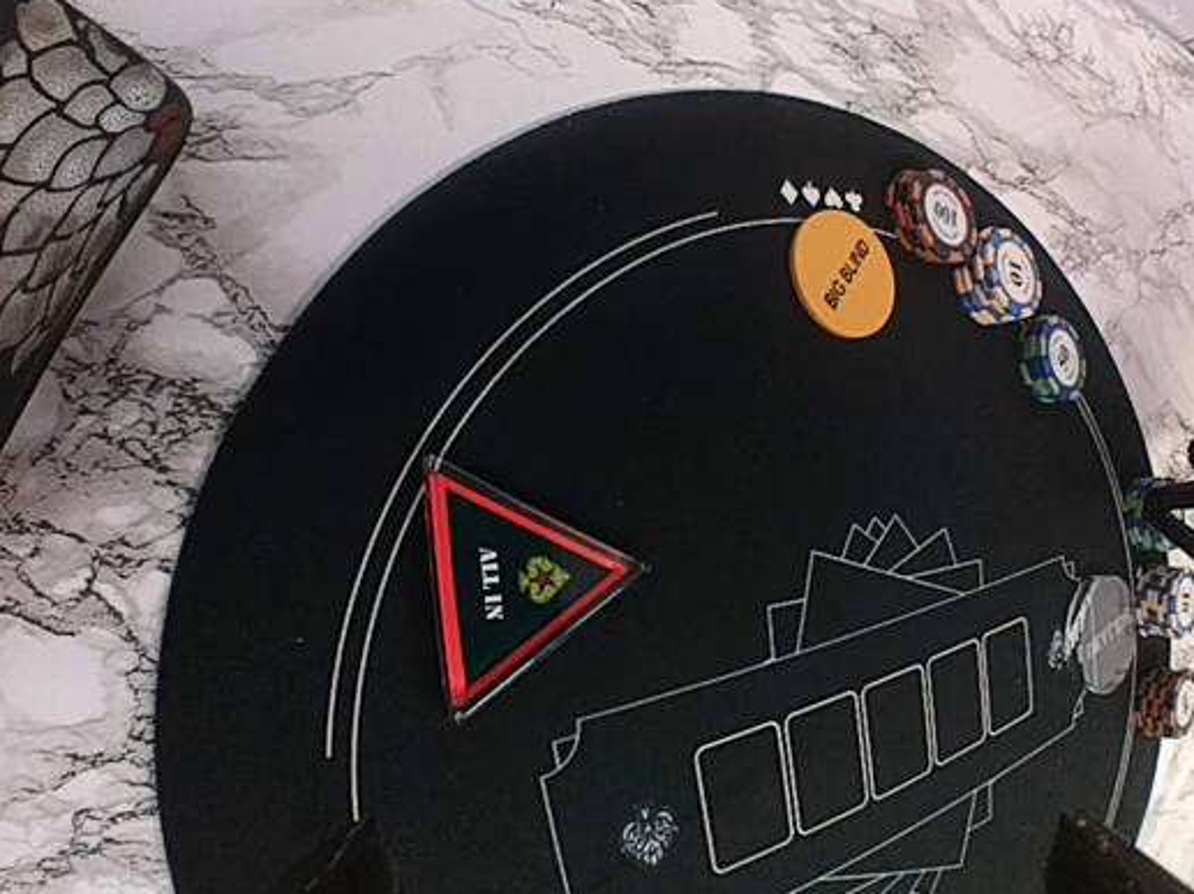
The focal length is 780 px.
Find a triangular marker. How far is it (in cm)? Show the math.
Location: (520, 578)
Edges: (445, 689), (536, 510)
Size in pixels = √((536 − 445)² + (689 − 510)²) = 201 px
Real size ≈ 5.4 cm
Distance from the camera = focal length × real size / size in pixels = 780 × 5.4 / 201 = 21.0 cm
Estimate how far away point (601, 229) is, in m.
0.228
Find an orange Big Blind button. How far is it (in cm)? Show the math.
Location: (844, 280)
Edges: (813, 216), (872, 333)
Size in pixels = √((872 − 813)² + (333 − 216)²) = 131 px
Real size ≈ 4.9 cm
Distance from the camera = focal length × real size / size in pixels = 780 × 4.9 / 131 = 29.2 cm
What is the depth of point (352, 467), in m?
0.185
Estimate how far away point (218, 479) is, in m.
0.166
